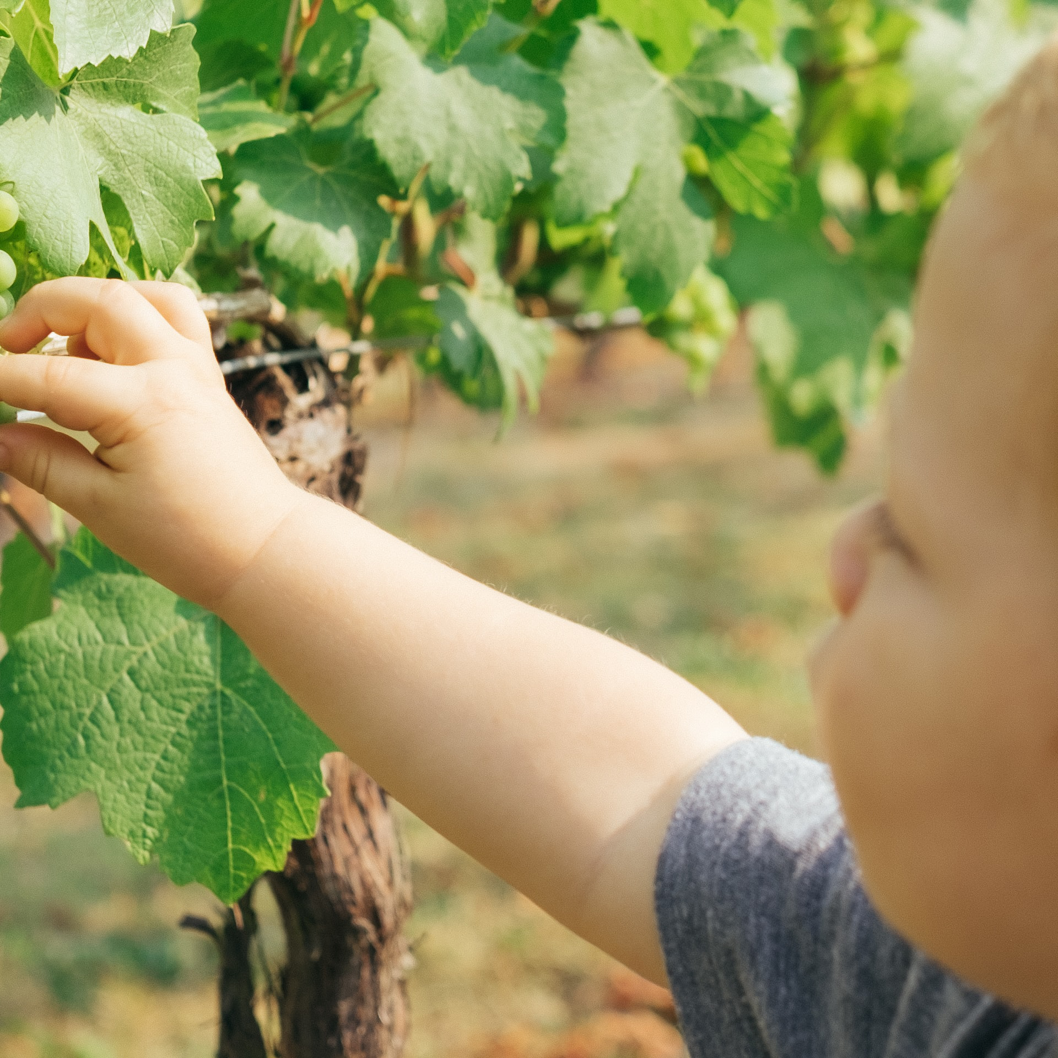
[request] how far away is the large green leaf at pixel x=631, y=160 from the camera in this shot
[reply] 62.1 centimeters
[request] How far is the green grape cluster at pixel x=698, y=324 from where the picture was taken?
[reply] 92.2 centimeters
